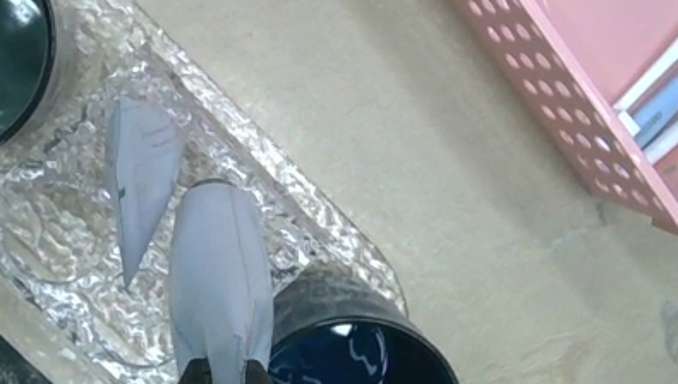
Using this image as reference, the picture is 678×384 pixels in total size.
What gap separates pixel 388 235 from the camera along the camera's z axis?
0.373m

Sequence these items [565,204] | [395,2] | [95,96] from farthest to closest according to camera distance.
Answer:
[565,204], [395,2], [95,96]

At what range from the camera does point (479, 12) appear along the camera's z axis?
0.342m

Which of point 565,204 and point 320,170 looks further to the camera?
point 565,204

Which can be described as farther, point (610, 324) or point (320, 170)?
point (610, 324)

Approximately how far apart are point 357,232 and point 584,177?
0.371 ft

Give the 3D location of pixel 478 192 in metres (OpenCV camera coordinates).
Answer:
(0.067, 0.000, 0.380)

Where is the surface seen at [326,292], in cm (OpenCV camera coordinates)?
(-0.6, 4.2, 31.2)

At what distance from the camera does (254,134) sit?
1.155ft

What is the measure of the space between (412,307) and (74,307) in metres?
0.166

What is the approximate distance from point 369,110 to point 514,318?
13.0 centimetres

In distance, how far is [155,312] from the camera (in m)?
0.348

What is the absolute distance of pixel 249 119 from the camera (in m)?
0.351

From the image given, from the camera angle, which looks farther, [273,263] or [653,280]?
[653,280]

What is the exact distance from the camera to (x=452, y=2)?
0.363m

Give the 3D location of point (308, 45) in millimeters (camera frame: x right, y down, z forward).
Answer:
(-16, -69, 352)

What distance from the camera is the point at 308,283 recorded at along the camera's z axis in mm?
325

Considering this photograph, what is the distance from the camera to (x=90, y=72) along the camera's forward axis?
1.087ft

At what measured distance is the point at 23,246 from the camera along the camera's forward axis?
1.098ft

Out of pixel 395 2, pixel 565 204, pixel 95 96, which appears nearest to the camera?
pixel 95 96

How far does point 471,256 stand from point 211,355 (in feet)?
0.877

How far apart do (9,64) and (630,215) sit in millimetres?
311

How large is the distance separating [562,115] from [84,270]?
0.229 metres
